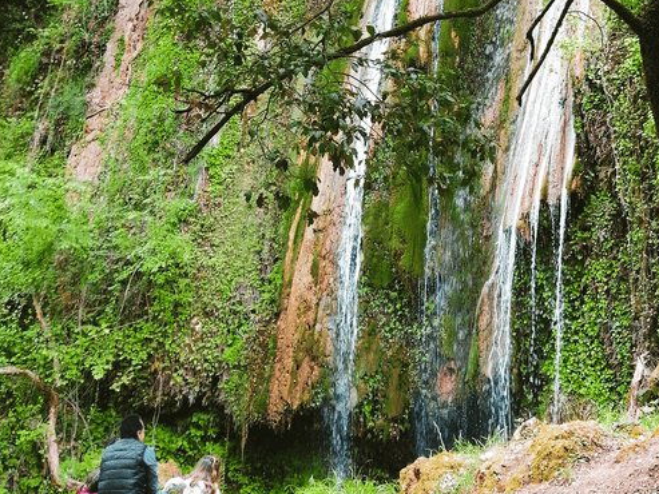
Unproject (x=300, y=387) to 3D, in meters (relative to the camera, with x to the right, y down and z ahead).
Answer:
(-0.38, 1.83, 10.42)

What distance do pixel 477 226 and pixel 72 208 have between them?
719 cm

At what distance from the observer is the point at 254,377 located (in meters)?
11.0

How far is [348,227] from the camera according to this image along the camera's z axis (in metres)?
10.8

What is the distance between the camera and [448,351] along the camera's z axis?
9709mm

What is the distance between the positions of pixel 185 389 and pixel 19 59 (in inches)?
377

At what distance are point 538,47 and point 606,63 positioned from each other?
0.90 m

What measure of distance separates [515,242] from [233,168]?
5.33 meters

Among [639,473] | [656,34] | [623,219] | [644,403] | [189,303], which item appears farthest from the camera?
[189,303]

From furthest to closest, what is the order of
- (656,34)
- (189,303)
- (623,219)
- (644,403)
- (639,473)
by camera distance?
(189,303) → (623,219) → (644,403) → (639,473) → (656,34)

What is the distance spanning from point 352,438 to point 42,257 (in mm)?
6230

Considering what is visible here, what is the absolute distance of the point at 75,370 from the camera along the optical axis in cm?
1212

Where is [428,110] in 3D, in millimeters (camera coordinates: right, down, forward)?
(609, -845, 4948)

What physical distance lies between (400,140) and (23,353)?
32.0 ft

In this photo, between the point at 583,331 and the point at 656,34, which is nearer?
the point at 656,34

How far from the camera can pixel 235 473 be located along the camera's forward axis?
11.2 metres

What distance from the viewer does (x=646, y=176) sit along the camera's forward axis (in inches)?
337

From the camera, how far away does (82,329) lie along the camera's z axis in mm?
12463

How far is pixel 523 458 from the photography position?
21.2 ft

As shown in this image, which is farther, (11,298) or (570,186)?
(11,298)

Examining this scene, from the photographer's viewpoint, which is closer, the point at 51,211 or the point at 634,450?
the point at 634,450

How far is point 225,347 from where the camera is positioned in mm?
11500

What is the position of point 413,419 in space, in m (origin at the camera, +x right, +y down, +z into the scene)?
(1.03, 2.11, 9.82)
